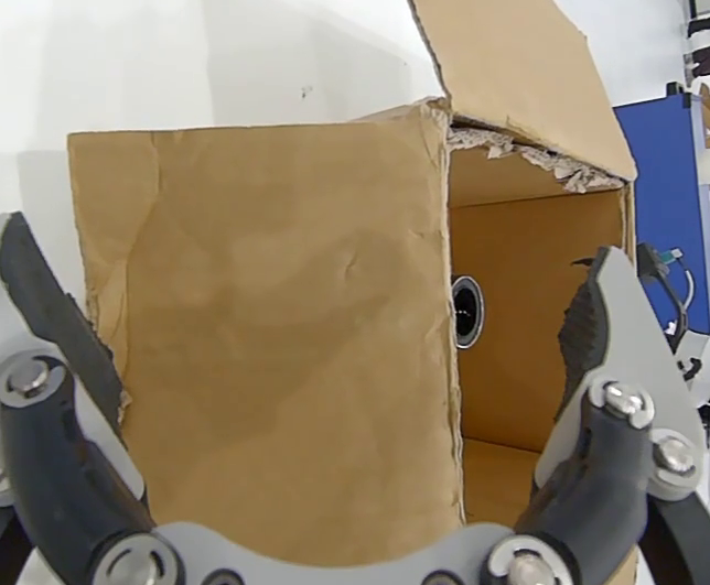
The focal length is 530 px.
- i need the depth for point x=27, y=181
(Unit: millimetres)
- ~213 mm
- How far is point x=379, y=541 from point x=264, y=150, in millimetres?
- ~123 mm
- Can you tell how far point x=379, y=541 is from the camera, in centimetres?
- ~16.6 cm
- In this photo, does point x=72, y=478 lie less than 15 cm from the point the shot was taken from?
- yes
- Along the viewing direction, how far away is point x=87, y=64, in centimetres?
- ~23.0 cm
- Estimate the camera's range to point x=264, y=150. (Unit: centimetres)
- ~15.8 cm
